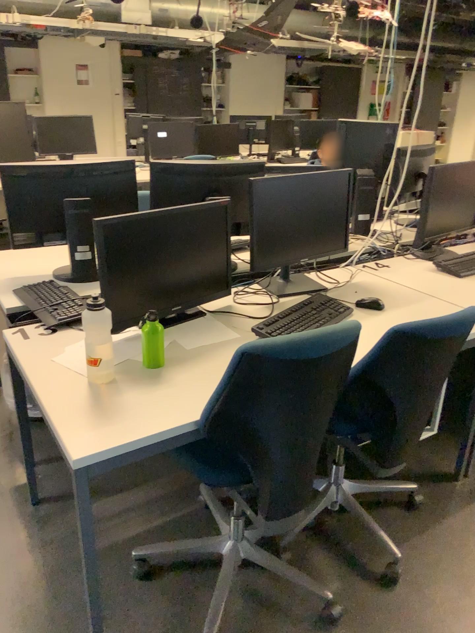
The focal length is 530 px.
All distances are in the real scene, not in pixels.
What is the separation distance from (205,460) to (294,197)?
3.67 ft

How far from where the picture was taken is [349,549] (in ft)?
6.07

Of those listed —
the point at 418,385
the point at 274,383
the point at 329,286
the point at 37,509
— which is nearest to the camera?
the point at 274,383

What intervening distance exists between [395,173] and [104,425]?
1796mm

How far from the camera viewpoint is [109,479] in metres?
2.16

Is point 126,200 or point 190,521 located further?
point 126,200

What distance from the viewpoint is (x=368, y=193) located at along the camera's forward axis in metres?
2.95

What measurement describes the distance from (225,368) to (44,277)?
148 cm

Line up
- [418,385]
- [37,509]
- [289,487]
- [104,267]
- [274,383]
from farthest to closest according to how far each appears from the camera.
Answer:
[37,509] > [104,267] > [418,385] > [289,487] > [274,383]

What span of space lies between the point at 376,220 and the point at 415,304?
58cm

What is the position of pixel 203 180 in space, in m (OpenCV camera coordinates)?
(-0.15, -0.58, 2.35)

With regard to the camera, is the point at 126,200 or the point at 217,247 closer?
the point at 217,247

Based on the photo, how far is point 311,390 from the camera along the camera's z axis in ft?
4.13

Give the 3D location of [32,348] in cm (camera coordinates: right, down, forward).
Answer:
(-64, 12, 165)

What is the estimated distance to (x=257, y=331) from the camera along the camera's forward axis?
1608 millimetres

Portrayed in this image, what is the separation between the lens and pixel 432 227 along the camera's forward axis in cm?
295

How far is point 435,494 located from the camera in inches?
84.7

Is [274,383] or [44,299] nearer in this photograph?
[274,383]

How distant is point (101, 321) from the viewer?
1.43 meters

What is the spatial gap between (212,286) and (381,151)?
1436 millimetres

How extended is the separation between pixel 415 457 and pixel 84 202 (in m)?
1.83

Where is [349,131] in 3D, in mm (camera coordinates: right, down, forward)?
(650, -1034, 3041)

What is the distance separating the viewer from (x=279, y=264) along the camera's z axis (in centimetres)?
216
